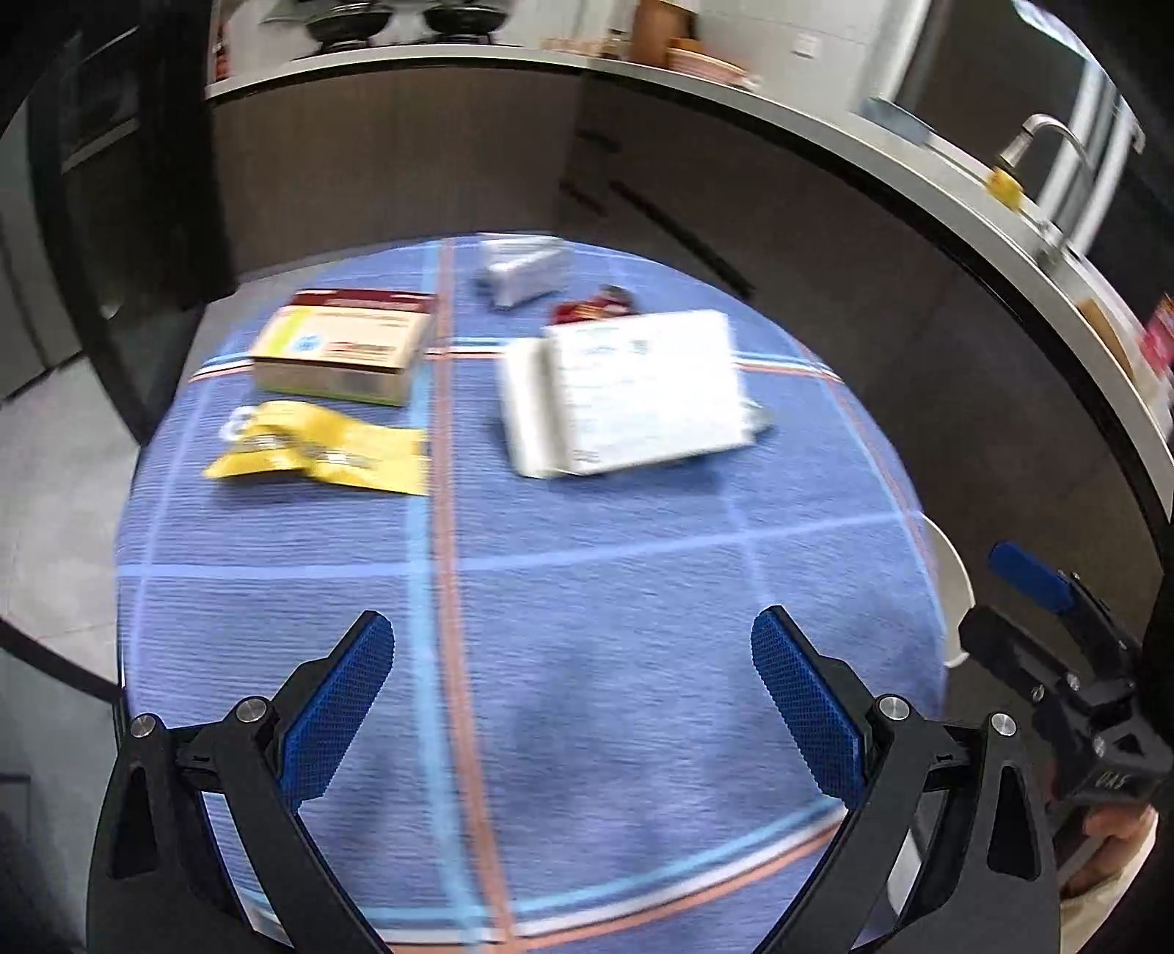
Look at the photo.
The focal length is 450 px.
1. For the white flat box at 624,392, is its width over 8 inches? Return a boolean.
False
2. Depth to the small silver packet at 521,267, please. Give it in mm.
Around 296 millimeters.
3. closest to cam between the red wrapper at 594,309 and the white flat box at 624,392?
The white flat box.
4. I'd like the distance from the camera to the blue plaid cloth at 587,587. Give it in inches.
Around 8.1 inches.
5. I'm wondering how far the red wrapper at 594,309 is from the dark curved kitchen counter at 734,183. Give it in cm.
Around 79.1 centimeters.
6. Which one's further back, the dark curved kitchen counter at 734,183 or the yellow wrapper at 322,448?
The dark curved kitchen counter.
